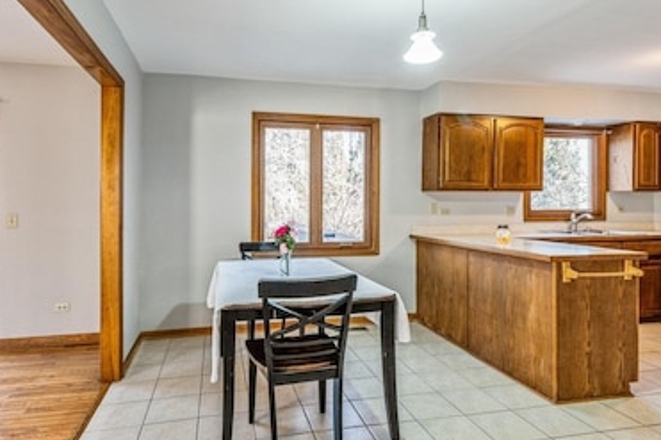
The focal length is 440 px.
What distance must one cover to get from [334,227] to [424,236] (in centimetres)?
92

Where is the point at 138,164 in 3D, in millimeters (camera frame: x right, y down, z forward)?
(-1720, -485, 3736)

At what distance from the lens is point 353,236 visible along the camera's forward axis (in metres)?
4.64

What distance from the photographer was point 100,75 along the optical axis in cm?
282

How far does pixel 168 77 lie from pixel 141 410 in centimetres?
295

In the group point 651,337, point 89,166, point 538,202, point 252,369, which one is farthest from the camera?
point 538,202

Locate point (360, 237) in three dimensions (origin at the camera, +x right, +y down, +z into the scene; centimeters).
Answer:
(29, 20, 465)

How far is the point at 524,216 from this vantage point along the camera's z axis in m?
5.12

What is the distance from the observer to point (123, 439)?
7.34ft

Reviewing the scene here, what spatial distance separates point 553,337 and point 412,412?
1.02 m

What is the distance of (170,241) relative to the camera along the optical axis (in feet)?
13.2

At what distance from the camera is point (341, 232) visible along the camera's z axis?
15.1 feet

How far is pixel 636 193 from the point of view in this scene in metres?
5.50

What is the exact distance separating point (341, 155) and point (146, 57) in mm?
2063

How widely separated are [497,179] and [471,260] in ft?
3.92

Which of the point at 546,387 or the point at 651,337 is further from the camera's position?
the point at 651,337

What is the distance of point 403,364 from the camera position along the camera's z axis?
11.5 feet

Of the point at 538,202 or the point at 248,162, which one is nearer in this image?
the point at 248,162

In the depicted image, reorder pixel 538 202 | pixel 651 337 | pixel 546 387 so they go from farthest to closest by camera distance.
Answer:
pixel 538 202
pixel 651 337
pixel 546 387

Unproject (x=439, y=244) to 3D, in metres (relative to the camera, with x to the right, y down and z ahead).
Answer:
(1.01, 0.25, 4.30)

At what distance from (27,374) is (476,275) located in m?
3.58

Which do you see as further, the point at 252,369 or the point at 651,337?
the point at 651,337

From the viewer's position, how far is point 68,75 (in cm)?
367
